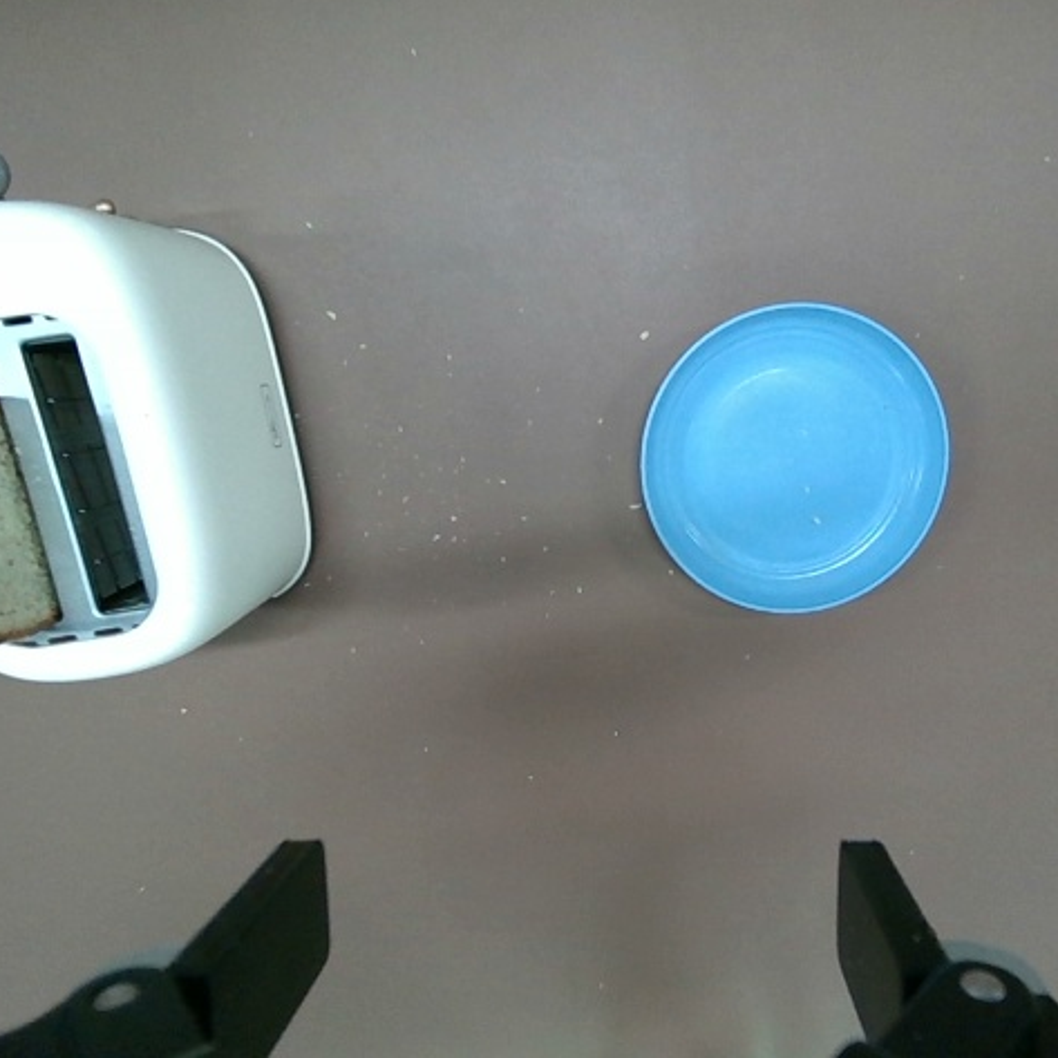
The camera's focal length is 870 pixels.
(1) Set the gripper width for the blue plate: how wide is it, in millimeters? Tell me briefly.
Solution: Around 200 millimetres across.
